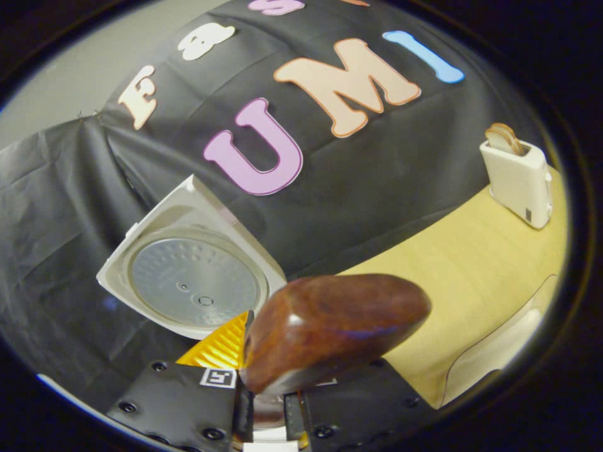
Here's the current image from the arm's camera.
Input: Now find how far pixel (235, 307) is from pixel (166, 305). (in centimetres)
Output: My estimate is 9.4 centimetres.
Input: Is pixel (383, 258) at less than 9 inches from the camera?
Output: no
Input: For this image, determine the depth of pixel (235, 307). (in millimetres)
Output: I'd estimate 225 millimetres.
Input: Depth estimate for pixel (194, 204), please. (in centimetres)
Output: The camera is 16.3 centimetres from pixel (194, 204).
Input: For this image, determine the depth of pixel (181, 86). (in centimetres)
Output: It's 46.2 centimetres away.
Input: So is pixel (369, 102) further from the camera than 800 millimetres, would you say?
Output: no
